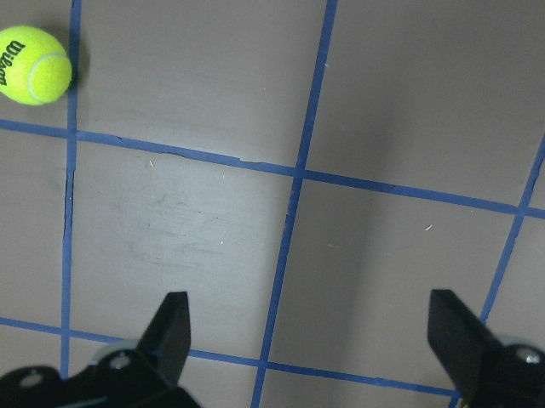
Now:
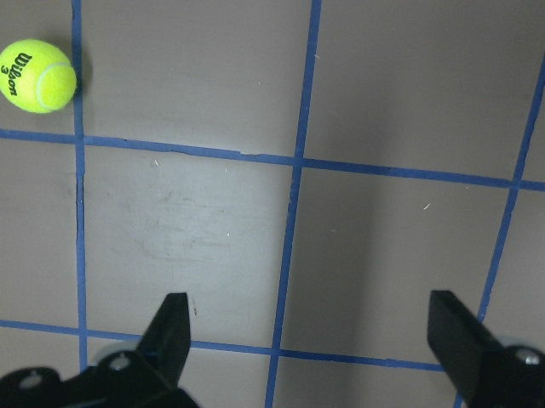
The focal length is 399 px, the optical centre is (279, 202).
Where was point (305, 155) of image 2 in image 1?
[306, 167]
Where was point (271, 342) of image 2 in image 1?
[259, 354]
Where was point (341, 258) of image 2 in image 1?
[336, 274]
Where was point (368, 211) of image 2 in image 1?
[368, 228]
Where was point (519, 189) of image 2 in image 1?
[524, 217]
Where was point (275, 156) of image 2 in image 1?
[276, 166]
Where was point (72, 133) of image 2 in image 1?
[65, 127]
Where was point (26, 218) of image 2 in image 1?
[12, 212]
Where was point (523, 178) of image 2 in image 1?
[529, 206]
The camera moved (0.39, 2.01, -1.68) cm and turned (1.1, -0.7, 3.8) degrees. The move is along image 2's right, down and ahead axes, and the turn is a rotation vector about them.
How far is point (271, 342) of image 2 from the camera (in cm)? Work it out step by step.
Match in image 1: (259, 354)
Lens distortion: small
Corrected for the turn = (259, 354) rotated by (-1.1, 0.7, -3.8) degrees = (274, 364)
Shift in y = 364 - 342 = 22 px
Pixels from centre = 364 - 202 = 162 px
Depth = (focal length · move down - pixels from centre · move ahead) / shift = (399 · 2.01 - 162 · (-1.68)) / 22 = (801.99 - (-272.16)) / 22 = 1074.15 / 22 = 48.8 cm
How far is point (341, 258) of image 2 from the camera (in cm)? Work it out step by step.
Match in image 1: (336, 274)
Lens distortion: small
Corrected for the turn = (336, 274) rotated by (-1.1, 0.7, -3.8) degrees = (346, 278)
Shift in y = 278 - 258 = 20 px
Pixels from centre = 278 - 202 = 76 px
Depth = (focal length · move down - pixels from centre · move ahead) / shift = (399 · 2.01 - 76 · (-1.68)) / 20 = (801.99 - (-127.68)) / 20 = 929.67 / 20 = 46.5 cm
